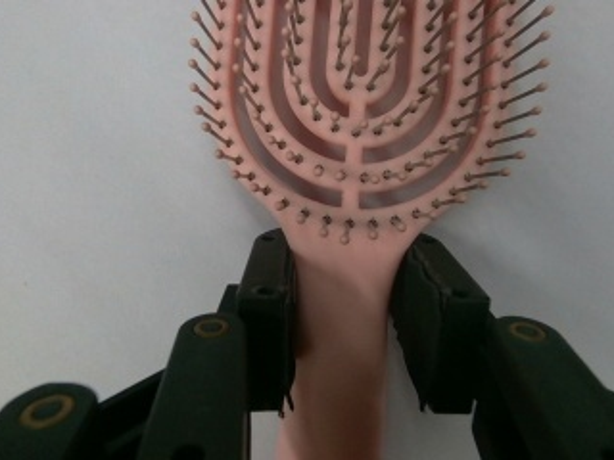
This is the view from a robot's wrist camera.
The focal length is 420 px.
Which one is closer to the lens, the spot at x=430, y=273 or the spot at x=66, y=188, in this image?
The spot at x=430, y=273 is nearer.

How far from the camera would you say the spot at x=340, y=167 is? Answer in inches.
That's 3.0 inches.

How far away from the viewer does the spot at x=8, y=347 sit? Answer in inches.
4.6 inches from the camera.

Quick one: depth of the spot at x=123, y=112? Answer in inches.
That's 4.3 inches.

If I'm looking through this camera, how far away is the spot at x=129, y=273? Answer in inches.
Approximately 4.4 inches.

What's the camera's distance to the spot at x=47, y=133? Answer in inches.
4.3 inches, roughly.

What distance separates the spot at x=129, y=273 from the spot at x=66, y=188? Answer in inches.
~1.1 inches

